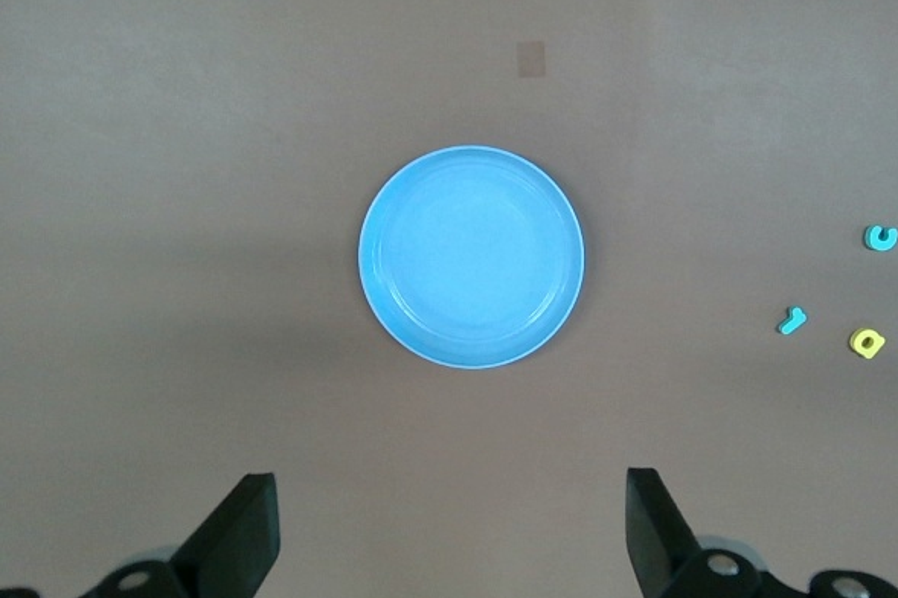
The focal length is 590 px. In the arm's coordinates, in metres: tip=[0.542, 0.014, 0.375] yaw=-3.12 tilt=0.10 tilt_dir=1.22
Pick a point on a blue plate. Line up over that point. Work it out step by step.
Blue plate: at (473, 238)
Going straight down, the gripper lands at: (495, 256)
Error right in the picture ≈ -0.021 m
Error up in the picture ≈ 0.016 m
Picture right, in the arm's axes = (cos(yaw), sin(yaw)) = (cos(-3.12), sin(-3.12)) = (-1.000, -0.022)
Picture up, in the arm's axes = (-sin(yaw), cos(yaw)) = (0.022, -1.000)
Move = error right * picture right + error up * picture up = -0.021 * (-1.000, -0.022) + 0.016 * (0.022, -1.000) = (0.021, -0.016) m
Target = tip + move = (0.542, 0.014) + (0.021, -0.016) = (0.563, -0.002) m
Length of the move = sqrt(0.021^2 + (-0.016)^2) = 0.026 m
Lined up before the move (within 0.02 m)? 0.026 >= 0.02, so no
